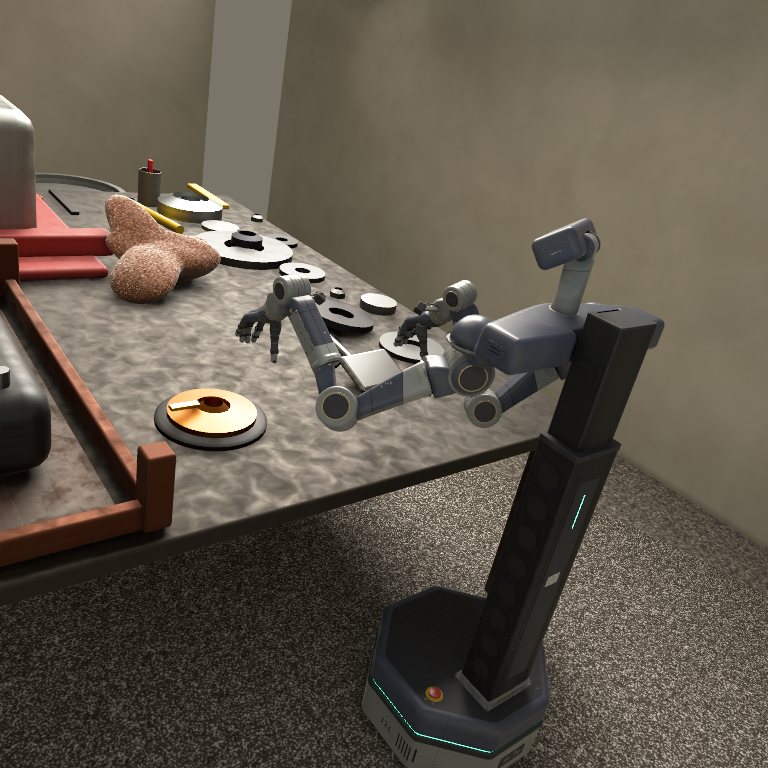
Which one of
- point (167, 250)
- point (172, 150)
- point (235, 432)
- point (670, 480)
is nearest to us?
point (235, 432)

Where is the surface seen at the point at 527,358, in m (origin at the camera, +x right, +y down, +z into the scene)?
(0.283, -0.050, 1.372)

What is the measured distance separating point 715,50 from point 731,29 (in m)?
0.097

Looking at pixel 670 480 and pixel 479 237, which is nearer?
pixel 670 480

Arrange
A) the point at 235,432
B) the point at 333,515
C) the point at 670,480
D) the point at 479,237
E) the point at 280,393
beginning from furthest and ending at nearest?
the point at 479,237 > the point at 670,480 > the point at 333,515 > the point at 280,393 > the point at 235,432

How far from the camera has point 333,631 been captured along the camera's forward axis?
2.295 m

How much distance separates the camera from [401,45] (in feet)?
15.391

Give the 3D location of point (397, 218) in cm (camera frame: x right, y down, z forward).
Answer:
(9.6, -118.2, 496.1)

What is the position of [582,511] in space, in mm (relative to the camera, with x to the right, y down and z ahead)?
(464, 298, 1624)

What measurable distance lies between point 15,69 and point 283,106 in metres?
2.078

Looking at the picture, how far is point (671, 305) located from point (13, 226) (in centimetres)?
290.3

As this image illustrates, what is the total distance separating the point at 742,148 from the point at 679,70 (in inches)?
19.70

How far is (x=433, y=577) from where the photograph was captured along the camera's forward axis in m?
2.623

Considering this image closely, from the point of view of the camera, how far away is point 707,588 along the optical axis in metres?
2.883

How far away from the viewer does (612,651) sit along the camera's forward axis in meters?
2.456

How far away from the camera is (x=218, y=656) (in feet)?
6.957

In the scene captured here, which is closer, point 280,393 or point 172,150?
point 280,393

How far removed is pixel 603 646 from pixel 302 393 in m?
1.424

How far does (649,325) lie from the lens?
1.441m

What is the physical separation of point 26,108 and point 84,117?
0.382 meters

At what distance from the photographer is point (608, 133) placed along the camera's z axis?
3.572 m

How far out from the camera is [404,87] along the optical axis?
472.3 centimetres

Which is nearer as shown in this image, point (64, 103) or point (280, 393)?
point (280, 393)
